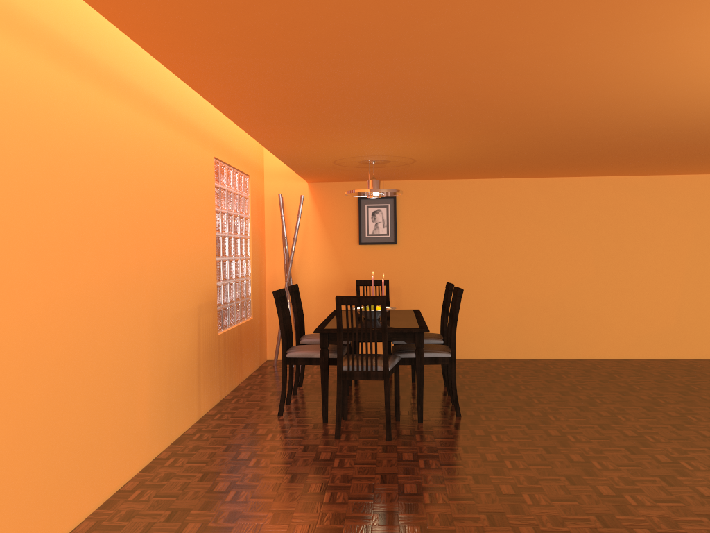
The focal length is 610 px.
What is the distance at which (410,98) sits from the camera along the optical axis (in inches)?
107

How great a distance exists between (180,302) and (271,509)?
147 centimetres

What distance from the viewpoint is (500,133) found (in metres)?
3.56

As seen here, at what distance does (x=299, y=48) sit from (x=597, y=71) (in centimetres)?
114

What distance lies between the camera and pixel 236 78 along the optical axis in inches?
92.9

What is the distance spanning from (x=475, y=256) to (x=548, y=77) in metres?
3.51

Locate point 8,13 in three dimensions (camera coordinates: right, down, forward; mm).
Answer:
(-1117, -815, 1983)

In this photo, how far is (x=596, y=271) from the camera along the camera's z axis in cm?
578

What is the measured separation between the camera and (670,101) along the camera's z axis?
2836 millimetres

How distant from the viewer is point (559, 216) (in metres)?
5.79

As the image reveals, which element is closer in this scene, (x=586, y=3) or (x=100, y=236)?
(x=586, y=3)

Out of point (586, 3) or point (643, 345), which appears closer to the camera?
point (586, 3)

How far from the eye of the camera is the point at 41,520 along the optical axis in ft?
7.01

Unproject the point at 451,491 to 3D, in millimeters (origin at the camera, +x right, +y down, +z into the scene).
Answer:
(418, 973, 2660)

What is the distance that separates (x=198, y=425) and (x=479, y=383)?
7.23 feet

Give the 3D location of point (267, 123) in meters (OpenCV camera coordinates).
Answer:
(-0.46, -0.74, 3.21)

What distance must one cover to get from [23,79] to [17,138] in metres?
0.21

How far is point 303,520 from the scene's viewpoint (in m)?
2.39

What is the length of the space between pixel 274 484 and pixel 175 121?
2065 millimetres

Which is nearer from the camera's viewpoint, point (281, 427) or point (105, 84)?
point (105, 84)

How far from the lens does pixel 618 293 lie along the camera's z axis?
5770mm

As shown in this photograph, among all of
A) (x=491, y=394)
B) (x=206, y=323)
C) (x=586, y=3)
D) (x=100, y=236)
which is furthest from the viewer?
(x=491, y=394)

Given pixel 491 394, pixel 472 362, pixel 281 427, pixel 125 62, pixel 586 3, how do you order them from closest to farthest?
pixel 586 3 → pixel 125 62 → pixel 281 427 → pixel 491 394 → pixel 472 362
